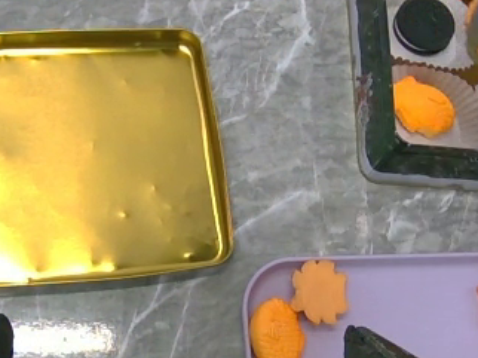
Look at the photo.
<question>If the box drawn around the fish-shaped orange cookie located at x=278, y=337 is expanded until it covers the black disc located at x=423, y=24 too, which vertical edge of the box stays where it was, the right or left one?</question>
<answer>left</answer>
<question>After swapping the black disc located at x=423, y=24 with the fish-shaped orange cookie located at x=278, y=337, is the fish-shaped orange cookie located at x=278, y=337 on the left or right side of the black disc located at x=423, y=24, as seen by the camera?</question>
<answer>right</answer>
